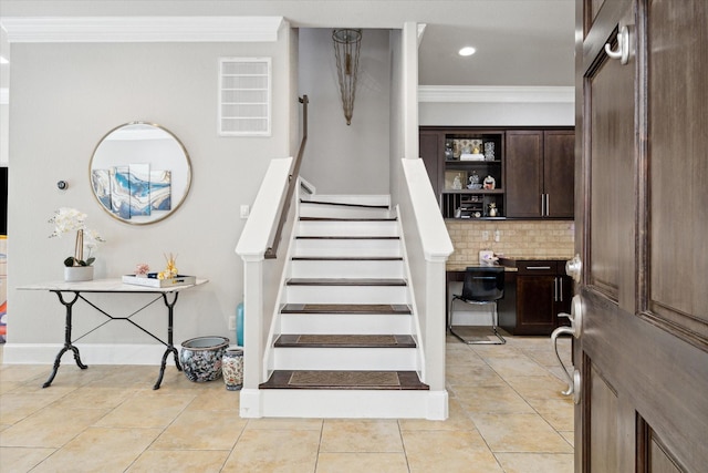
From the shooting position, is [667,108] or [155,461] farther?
[155,461]

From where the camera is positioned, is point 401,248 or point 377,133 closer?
point 401,248

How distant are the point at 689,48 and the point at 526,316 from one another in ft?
15.5

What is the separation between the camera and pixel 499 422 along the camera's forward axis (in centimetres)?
266

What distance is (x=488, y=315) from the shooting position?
556cm

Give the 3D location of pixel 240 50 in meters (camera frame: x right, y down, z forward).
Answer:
(-0.98, -1.61, 3.85)

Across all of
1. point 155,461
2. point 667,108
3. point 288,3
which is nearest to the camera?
point 667,108

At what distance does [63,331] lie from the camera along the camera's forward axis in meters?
3.80

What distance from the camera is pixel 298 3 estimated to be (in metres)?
3.47

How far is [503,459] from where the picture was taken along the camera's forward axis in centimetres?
223

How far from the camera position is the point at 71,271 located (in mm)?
3488

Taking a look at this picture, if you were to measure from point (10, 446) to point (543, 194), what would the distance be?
5.26m

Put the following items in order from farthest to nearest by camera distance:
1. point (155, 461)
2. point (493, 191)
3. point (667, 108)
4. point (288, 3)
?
point (493, 191) → point (288, 3) → point (155, 461) → point (667, 108)

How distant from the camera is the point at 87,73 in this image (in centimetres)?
383

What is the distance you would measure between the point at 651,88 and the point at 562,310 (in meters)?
4.87

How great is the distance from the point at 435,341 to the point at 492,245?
3.16 meters

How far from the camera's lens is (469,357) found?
13.6 ft

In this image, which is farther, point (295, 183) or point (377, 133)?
point (377, 133)

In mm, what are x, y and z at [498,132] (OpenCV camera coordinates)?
(1753, -1263, 5406)

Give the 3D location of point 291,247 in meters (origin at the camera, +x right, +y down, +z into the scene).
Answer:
(-0.56, 0.10, 3.99)

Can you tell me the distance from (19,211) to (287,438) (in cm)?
315

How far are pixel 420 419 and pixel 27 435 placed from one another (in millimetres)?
2214

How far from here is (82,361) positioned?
3.79 meters
